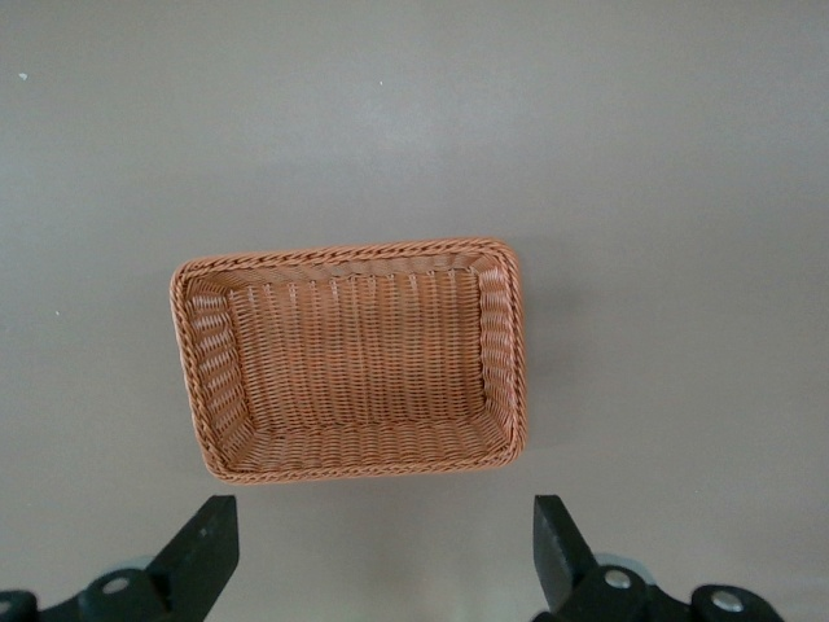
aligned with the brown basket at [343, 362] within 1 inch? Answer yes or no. no
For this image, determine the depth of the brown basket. ~22.2 inches
